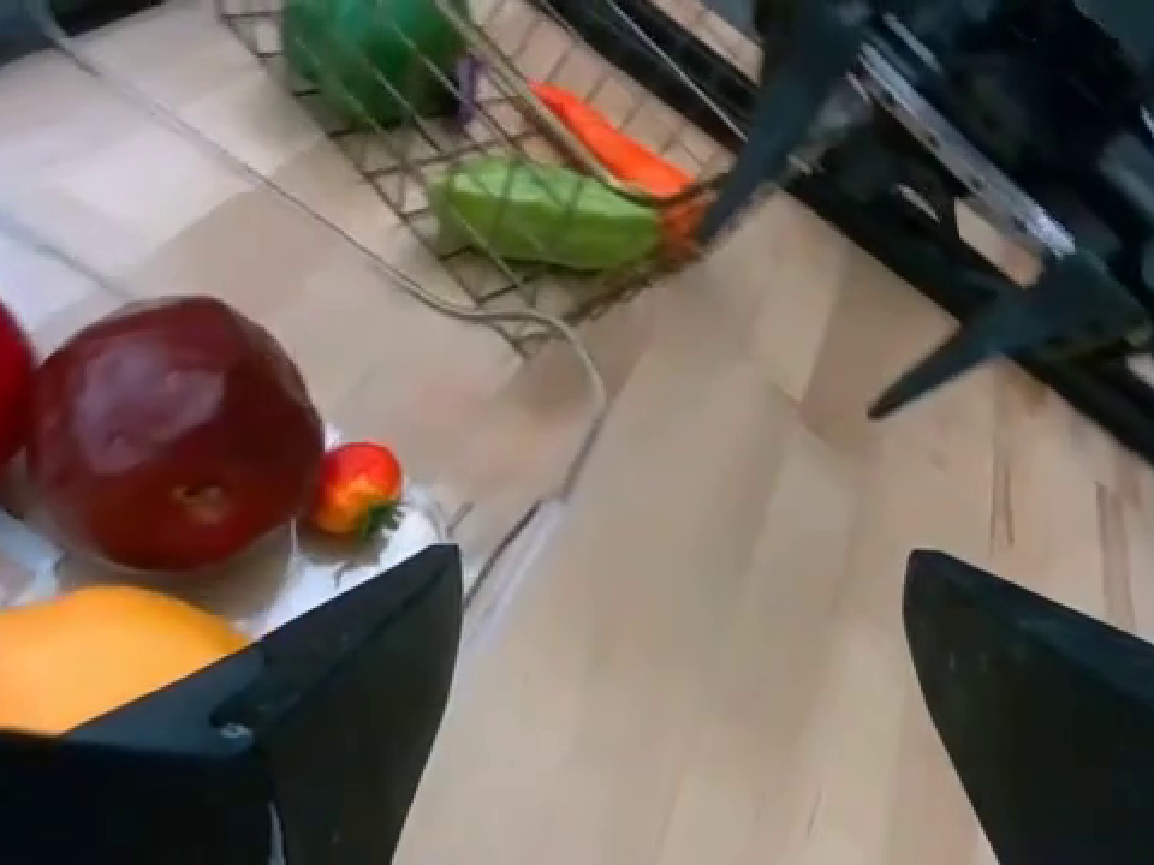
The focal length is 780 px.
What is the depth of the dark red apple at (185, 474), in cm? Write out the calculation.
True span ~ 7.3 cm
Edges: (114, 316), (225, 561)
Span in the image = sqrt((225 - 114)**2 + (561 - 316)**2) = 269 px
Depth = focal length * true span / span in the image = 780 * 7.3 / 269 = 21.2 cm
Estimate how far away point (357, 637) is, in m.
0.073
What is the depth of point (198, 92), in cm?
35.0
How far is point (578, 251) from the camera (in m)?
0.382
